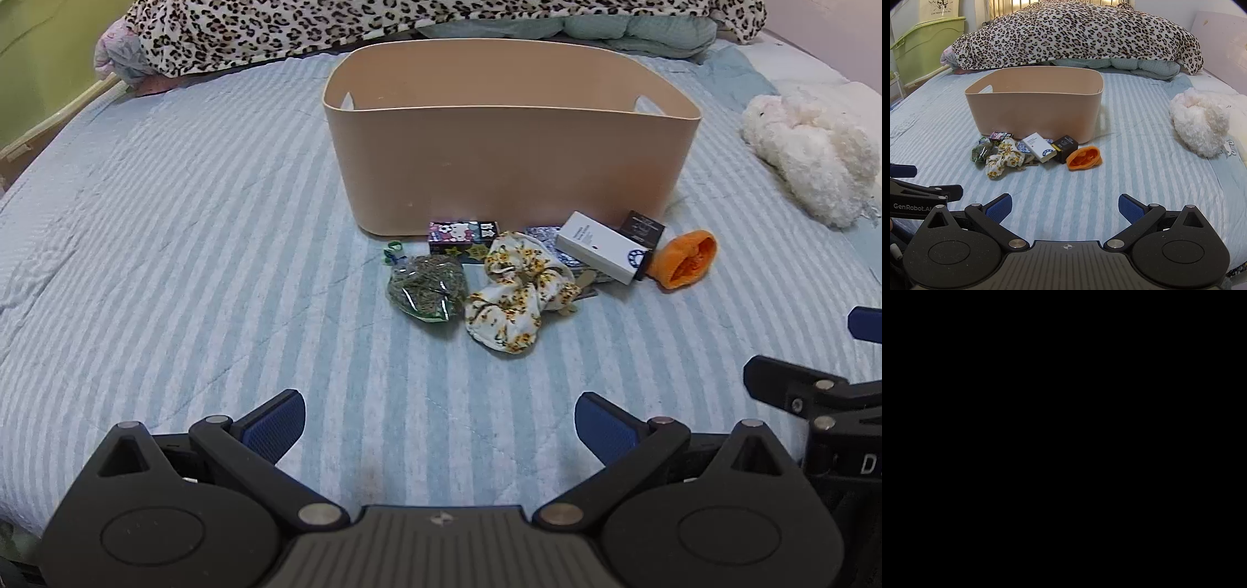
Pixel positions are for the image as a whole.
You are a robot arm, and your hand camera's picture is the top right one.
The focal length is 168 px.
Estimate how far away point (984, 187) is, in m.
0.261
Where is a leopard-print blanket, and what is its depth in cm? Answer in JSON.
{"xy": [1075, 38], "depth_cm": 62.2}
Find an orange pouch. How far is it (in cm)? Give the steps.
Pixel: (1084, 157)
Opposite edges: (1066, 162), (1100, 155)
Apparent size = √((1100 - 1066)² + (162 - 155)²) = 35 px
Actual size ≈ 6.0 cm
Distance from the camera = focal length × actual size / apparent size = 168 × 6.0 / 35 = 28.8 cm
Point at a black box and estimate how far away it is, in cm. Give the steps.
Pixel: (1065, 147)
Opposite edges: (1053, 159), (1071, 138)
Apparent size = √((1071 - 1053)² + (159 - 138)²) = 28 px
Actual size ≈ 5.2 cm
Distance from the camera = focal length × actual size / apparent size = 168 × 5.2 / 28 = 31.2 cm
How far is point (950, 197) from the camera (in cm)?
14.2
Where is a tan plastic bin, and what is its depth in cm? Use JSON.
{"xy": [1035, 111], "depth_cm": 28.8}
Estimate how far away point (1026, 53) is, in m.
0.696
